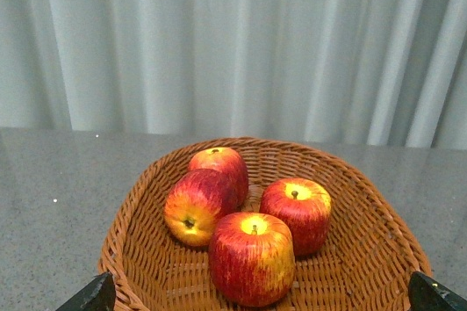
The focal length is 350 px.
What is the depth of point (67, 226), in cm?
38.8
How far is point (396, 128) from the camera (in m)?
0.671
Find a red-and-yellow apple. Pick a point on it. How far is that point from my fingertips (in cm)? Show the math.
Where the fingertips would meet: pixel (255, 278), depth: about 10.2 cm
Red-and-yellow apple: pixel (202, 197), depth: about 30.9 cm
Forward = object depth - fingertip depth = 30.9 - 10.2 = 20.7 cm
Right of the fingertips: about -2.8 cm
Down from the fingertips: about -2.8 cm
Distance = sqrt(forward^2 + right^2 + down^2) = sqrt(20.7^2 + (-2.8)^2 + (-2.8)^2) = 21.1 cm
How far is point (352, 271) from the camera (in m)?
0.307
